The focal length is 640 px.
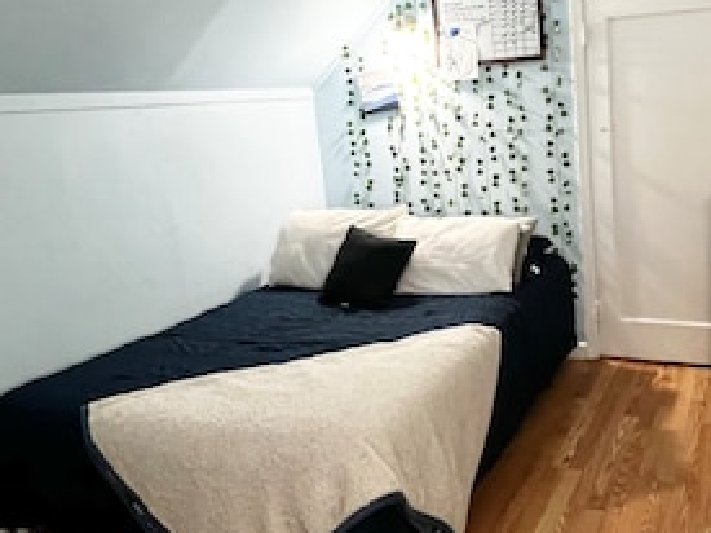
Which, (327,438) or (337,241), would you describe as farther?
(337,241)

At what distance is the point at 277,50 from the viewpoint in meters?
3.35

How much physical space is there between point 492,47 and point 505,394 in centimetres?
176

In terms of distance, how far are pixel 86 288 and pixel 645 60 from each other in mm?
2593

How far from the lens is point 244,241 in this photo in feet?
11.9

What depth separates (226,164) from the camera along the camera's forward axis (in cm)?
351

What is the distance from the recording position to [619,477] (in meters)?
2.34

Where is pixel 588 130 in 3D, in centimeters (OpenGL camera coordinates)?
(117, 68, -303)

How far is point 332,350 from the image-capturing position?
2538 millimetres

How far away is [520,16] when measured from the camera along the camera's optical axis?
10.0ft

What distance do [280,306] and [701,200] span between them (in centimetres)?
207

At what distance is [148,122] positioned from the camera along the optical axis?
3151mm

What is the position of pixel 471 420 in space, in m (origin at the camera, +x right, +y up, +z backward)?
(0.40, -0.51, -2.17)

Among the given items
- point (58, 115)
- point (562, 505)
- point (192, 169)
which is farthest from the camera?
point (192, 169)

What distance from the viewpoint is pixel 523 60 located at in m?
3.12

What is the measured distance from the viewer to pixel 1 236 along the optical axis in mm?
2680

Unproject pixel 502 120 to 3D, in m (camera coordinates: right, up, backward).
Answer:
(0.78, 0.77, -3.28)

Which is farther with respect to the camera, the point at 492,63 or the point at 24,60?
the point at 492,63

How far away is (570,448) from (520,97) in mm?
1741

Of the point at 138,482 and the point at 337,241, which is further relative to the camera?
the point at 337,241

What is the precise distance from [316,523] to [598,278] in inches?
79.9

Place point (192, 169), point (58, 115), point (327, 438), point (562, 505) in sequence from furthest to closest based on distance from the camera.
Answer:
point (192, 169) > point (58, 115) > point (562, 505) > point (327, 438)

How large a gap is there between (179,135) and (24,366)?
115cm
